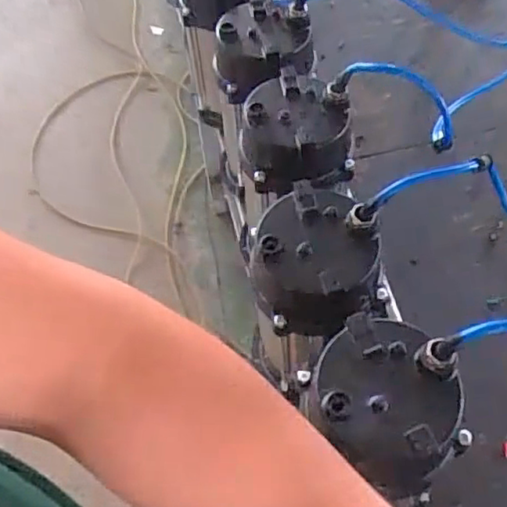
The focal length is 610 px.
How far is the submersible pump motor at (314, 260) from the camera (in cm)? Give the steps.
Edges: (308, 184), (308, 335)
True span ~ 13.6 cm
Span in the image = 335 - 184 = 151 px
Distance from the camera = focal length * true span / span in the image = 610 * 13.6 / 151 = 54.9 cm
